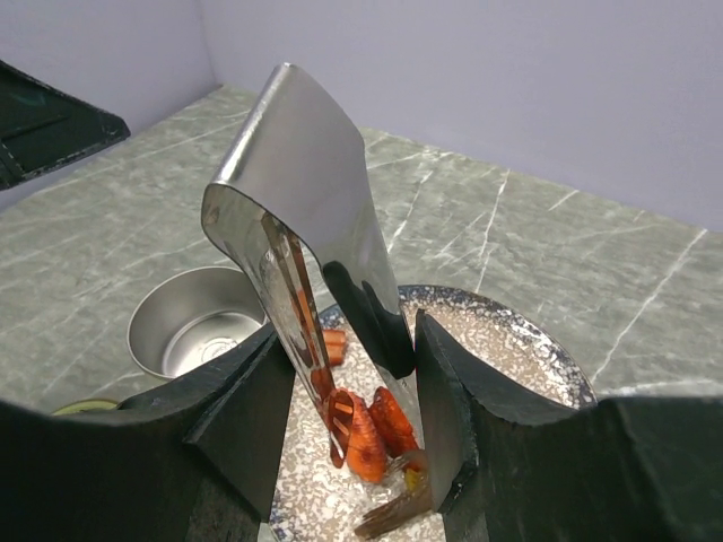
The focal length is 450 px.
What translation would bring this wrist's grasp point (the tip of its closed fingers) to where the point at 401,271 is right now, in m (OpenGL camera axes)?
(0.040, 0.015, -0.334)

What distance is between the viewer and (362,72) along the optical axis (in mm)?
649

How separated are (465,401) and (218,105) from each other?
78.6cm

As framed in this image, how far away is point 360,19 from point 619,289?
1.552 feet

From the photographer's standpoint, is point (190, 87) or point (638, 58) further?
point (190, 87)

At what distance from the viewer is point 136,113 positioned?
71.1 cm

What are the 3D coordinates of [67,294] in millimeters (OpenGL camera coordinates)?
(-325, -27, -471)

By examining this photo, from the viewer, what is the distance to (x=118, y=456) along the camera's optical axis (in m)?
0.05

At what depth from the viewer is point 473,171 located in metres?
0.61

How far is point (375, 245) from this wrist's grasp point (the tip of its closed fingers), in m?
0.04

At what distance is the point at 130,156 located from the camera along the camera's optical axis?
650 millimetres

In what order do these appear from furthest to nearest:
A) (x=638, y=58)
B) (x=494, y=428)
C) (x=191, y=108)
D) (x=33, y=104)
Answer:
(x=191, y=108), (x=638, y=58), (x=33, y=104), (x=494, y=428)

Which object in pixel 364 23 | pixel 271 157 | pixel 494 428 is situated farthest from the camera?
pixel 364 23

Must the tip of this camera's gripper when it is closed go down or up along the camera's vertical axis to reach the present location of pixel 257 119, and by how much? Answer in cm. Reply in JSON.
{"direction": "up", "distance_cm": 4.8}

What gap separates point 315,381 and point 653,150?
1.768ft

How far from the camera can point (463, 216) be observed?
1.784 feet

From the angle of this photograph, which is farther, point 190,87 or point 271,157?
point 190,87

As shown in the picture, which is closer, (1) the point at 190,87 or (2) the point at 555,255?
(2) the point at 555,255

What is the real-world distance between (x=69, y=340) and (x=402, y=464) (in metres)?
0.34

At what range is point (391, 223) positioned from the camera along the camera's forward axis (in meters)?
0.54

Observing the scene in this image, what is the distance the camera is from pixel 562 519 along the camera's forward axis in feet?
0.14

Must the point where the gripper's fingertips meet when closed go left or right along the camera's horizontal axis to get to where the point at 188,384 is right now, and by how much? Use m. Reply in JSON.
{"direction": "left", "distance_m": 0.030}

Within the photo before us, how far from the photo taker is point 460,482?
0.07m

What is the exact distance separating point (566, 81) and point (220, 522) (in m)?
0.57

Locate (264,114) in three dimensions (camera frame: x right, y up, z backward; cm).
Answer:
(-2.1, 3.1, -8.8)

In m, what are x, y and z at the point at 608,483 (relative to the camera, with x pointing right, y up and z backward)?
(0.018, -0.017, -0.034)

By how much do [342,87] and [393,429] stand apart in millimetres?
539
